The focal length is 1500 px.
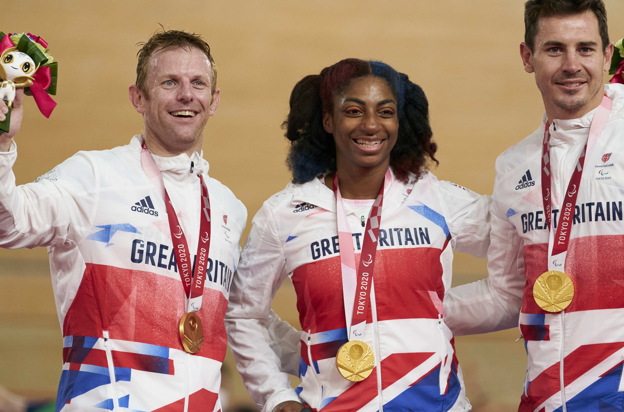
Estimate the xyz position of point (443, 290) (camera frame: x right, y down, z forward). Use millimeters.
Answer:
(448, 288, 5110)

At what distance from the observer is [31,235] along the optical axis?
14.2 ft

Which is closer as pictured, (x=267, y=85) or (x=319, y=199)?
(x=319, y=199)

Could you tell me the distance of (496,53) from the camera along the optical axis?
14557 mm

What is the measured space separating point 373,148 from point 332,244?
349mm

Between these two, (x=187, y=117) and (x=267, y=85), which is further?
(x=267, y=85)

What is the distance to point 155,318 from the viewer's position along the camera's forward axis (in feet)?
15.1

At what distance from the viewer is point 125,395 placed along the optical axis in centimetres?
440

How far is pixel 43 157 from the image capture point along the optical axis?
1374 centimetres

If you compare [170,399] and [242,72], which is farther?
[242,72]

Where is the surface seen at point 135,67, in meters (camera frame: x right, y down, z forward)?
(-1.68, -1.33, 14.41)

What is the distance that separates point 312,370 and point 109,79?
31.7ft

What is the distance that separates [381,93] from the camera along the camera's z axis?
16.7ft

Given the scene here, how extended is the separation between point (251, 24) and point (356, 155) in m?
9.55

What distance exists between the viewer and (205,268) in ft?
15.9

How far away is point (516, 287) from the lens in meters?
5.27

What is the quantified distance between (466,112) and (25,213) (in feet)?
34.4

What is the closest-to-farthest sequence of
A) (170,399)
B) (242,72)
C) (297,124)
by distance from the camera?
(170,399)
(297,124)
(242,72)

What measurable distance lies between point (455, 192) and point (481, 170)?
8972 millimetres

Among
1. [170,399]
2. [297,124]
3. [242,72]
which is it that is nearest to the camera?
[170,399]

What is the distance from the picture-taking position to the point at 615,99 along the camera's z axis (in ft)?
16.1

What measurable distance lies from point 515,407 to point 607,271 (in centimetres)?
864

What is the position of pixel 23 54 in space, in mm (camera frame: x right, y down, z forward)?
(-810, -427, 4246)
